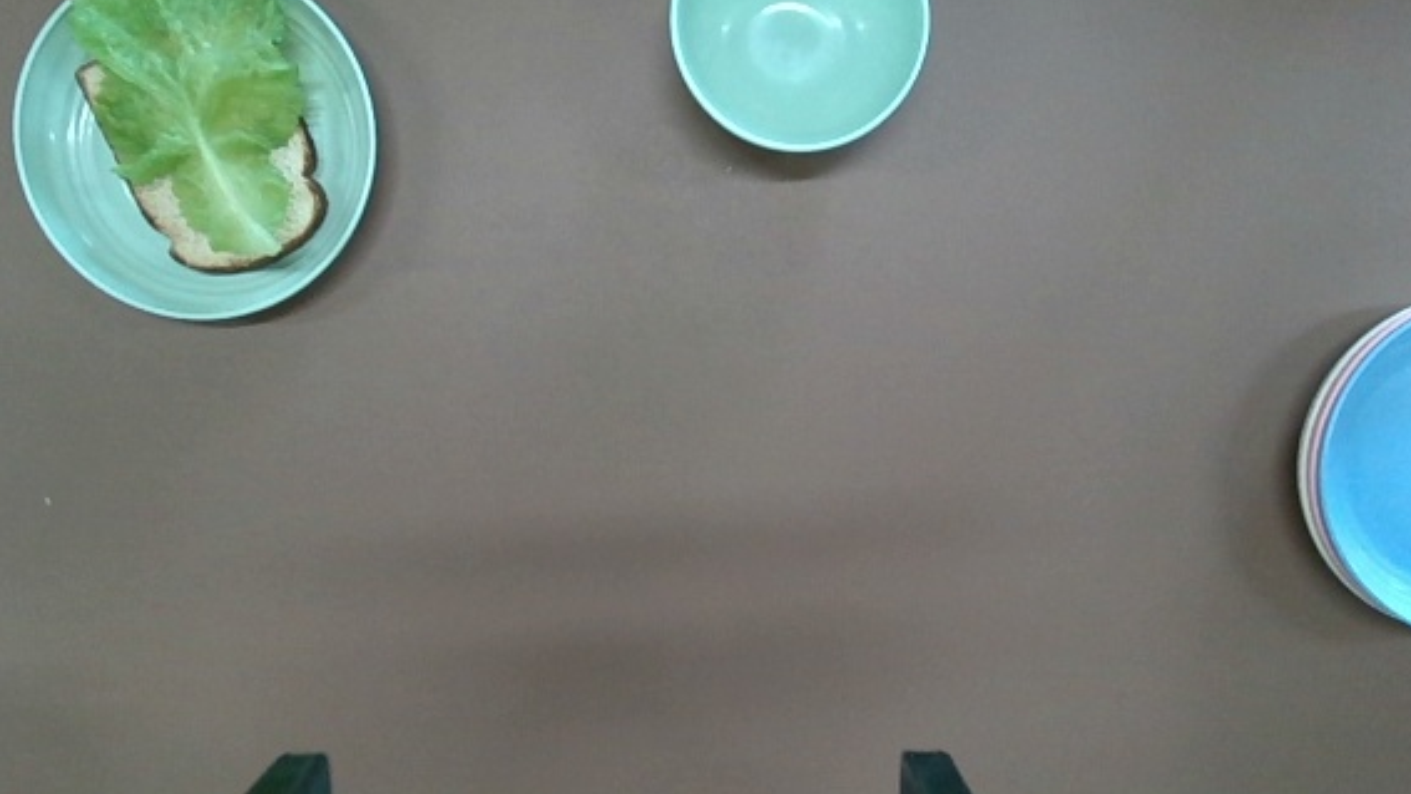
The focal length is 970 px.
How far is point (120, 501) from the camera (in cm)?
57.1
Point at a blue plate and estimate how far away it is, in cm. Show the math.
Location: (1394, 461)
Edges: (1393, 332), (1393, 616)
Size in the image = 616 - 332 = 284 px
Real size: about 16.3 cm
Distance from the camera = focal length * real size / size in the image = 970 * 16.3 / 284 = 55.7 cm
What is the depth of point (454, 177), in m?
0.557
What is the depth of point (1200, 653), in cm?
58.0
